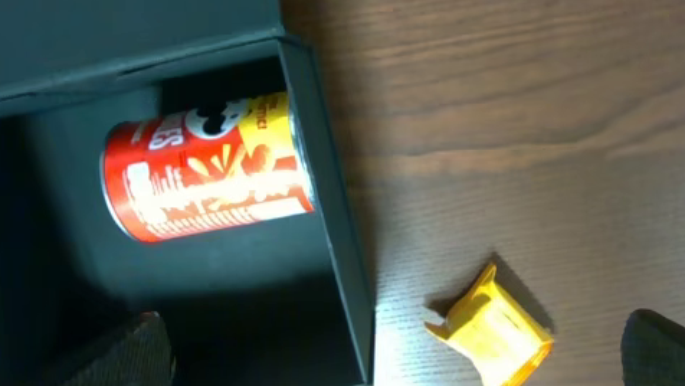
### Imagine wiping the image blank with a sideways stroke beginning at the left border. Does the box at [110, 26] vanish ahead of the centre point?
yes

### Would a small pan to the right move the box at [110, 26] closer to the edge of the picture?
yes

